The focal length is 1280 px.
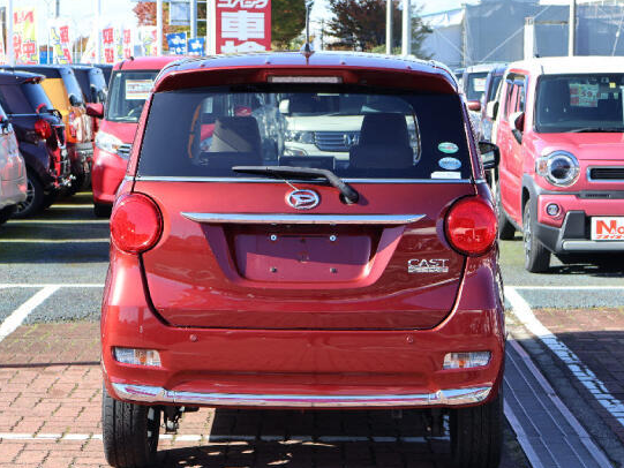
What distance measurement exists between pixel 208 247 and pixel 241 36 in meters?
22.5

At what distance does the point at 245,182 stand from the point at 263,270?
0.35m

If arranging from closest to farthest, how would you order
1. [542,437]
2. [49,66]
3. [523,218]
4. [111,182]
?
[542,437] < [523,218] < [111,182] < [49,66]

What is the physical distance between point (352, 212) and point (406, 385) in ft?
2.30

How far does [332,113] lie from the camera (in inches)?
217

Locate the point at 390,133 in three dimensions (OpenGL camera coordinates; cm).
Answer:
(32, 41, -524)

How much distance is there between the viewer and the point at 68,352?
806cm

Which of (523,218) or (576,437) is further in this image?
(523,218)

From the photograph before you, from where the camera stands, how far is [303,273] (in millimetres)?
4924

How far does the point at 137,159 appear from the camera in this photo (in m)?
5.13

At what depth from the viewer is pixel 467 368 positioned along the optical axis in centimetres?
497

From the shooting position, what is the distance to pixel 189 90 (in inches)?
205

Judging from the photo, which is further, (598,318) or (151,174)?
(598,318)

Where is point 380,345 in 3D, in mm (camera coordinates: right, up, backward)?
(260, -425, -4894)

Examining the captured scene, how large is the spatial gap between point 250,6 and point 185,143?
22.4 metres

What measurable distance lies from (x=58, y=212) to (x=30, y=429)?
1200cm

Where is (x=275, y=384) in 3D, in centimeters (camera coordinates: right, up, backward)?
(-14, -58, -494)

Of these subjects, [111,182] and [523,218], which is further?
[111,182]

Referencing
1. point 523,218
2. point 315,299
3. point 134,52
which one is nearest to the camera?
point 315,299

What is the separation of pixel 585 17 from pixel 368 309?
56829mm

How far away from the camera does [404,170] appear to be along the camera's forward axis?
16.7 feet

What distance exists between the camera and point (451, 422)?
547cm

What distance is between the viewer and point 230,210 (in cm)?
493
